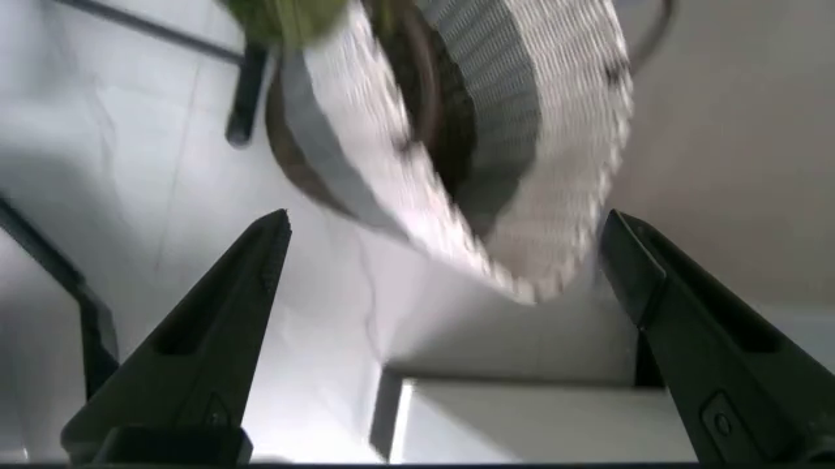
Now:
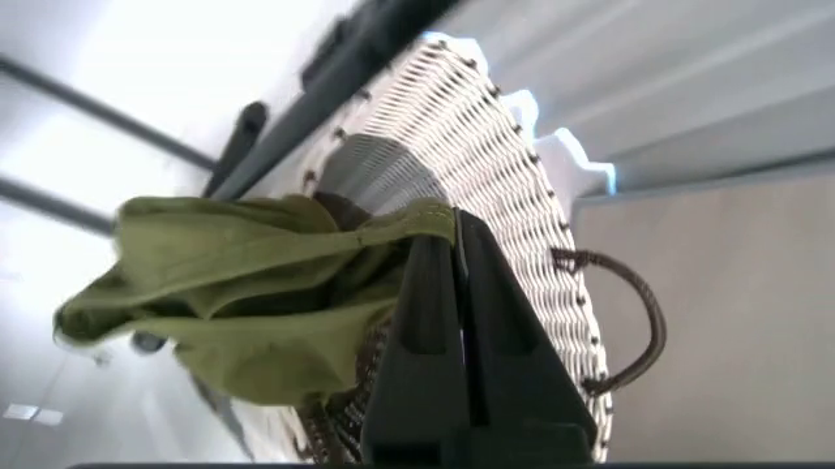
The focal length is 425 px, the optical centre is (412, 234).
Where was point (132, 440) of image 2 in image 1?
[249, 212]
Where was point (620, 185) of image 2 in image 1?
out of view
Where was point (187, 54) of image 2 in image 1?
out of view
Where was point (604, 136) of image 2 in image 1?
out of view
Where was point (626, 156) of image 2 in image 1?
out of view
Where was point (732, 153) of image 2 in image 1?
out of view
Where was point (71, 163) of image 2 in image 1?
out of view
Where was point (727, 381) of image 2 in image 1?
[778, 134]
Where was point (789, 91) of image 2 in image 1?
out of view
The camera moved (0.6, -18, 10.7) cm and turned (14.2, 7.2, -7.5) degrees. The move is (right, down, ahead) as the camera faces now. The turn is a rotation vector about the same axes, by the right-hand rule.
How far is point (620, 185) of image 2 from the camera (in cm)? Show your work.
Match in image 1: out of view, so can't triangulate
Depth by eye ≈ 126.7 cm
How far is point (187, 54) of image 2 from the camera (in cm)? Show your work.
Match in image 1: out of view, so can't triangulate
Depth by eye ≈ 65.3 cm
